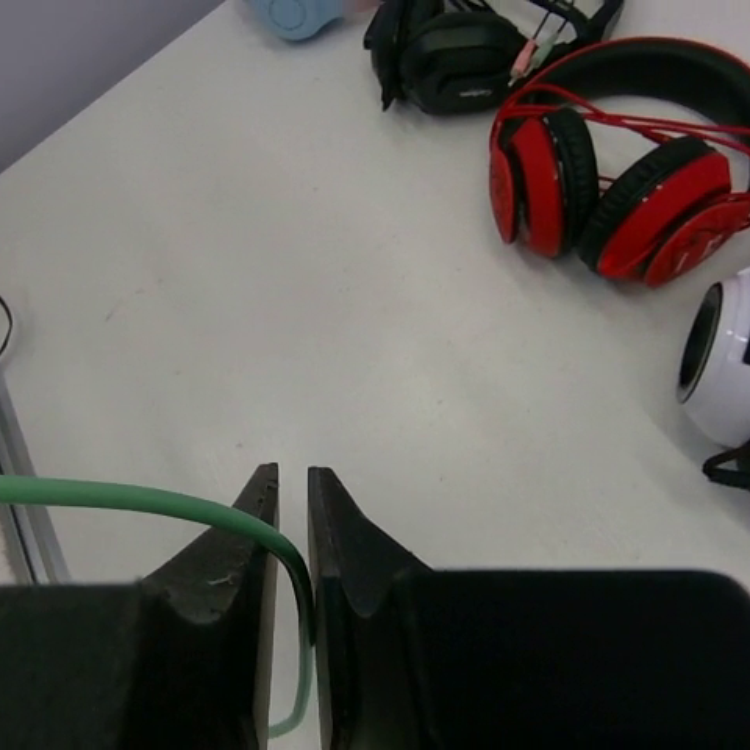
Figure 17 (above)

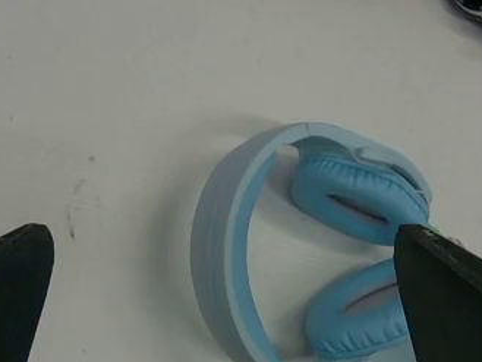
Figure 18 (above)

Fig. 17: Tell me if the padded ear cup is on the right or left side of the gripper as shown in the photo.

right

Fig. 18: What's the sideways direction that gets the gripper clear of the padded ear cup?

left

